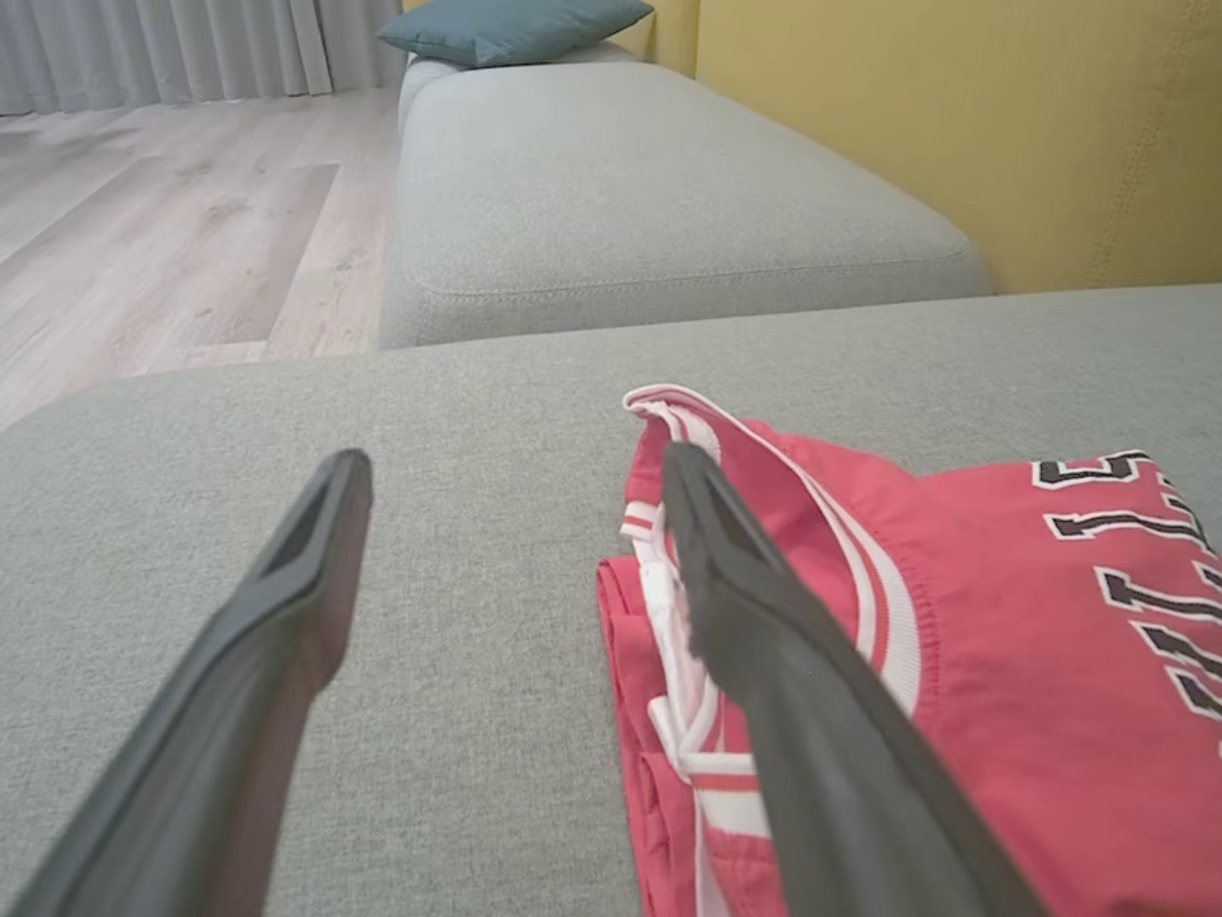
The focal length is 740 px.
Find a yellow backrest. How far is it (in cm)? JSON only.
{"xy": [1057, 56], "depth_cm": 61.8}
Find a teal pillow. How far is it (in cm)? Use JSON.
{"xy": [514, 20], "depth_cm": 159.0}
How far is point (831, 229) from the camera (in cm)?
67.1
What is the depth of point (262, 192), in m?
2.10
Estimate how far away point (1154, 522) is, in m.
0.23
